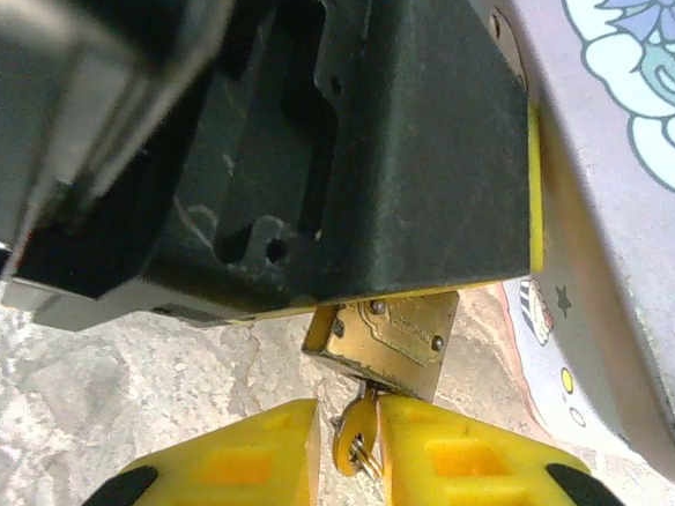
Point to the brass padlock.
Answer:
(392, 328)

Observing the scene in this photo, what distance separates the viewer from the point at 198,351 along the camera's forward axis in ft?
0.479

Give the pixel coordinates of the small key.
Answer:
(356, 432)

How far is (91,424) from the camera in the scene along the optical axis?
0.142m

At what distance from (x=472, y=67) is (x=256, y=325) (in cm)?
10.4

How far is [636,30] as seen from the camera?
79 millimetres

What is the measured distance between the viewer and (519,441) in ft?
0.229

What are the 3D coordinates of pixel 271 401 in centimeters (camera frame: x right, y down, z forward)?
(-2.0, 4.6, 13.9)

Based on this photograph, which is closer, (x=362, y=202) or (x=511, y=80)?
(x=362, y=202)

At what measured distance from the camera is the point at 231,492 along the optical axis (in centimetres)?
5.9

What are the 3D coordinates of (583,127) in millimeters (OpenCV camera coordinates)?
(41, -21, 73)

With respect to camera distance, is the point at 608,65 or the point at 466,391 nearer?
the point at 608,65

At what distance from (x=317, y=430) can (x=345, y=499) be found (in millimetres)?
57

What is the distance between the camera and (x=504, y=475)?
0.063 meters

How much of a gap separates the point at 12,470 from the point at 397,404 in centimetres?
13.0

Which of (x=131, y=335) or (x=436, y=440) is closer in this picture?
(x=436, y=440)

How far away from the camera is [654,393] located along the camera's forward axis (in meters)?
0.061

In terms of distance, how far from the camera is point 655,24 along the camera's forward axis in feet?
0.260
